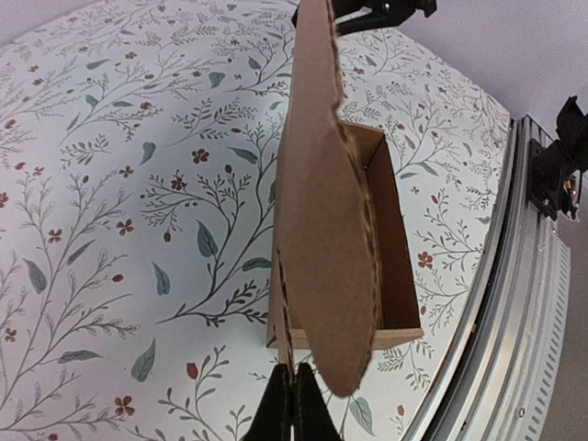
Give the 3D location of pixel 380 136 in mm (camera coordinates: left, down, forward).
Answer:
(-80, -71, 267)

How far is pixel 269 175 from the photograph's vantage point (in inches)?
10.97

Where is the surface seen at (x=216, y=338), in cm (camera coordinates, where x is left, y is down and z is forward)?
(5.1, 8.4, 19.9)

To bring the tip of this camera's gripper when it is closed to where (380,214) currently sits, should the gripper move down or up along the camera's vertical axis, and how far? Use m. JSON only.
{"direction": "up", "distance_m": 0.054}

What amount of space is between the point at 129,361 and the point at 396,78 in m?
0.484

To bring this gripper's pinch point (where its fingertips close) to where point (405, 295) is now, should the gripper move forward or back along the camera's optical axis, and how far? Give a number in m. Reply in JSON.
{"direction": "forward", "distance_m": 0.112}

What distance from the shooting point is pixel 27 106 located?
253mm

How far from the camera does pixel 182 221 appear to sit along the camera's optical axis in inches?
9.29

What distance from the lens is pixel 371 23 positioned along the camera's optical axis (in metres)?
0.214

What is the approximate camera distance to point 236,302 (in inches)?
8.46

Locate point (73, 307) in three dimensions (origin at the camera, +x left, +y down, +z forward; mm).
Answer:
(155, 65, 181)

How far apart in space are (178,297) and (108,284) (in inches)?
2.11

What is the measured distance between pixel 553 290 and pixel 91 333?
19.12 inches

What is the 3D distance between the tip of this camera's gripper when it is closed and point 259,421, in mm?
32

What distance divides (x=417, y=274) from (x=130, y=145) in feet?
0.941

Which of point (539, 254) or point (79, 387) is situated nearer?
point (79, 387)

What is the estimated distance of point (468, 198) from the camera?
0.333 meters

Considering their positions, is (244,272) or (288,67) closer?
(244,272)

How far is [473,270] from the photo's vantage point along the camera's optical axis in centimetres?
28.1

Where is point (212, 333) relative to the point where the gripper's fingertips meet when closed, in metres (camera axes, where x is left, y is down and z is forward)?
(0.054, 0.028, 0.107)

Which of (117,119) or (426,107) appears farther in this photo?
(426,107)

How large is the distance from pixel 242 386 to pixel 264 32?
1.479 ft

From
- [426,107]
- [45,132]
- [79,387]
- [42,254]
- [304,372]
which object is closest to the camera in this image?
[304,372]

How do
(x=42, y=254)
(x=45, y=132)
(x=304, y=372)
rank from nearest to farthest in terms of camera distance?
(x=304, y=372)
(x=42, y=254)
(x=45, y=132)

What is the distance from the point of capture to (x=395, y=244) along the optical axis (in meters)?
0.228

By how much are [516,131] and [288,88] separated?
0.468 m

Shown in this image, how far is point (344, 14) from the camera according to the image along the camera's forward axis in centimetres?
20.6
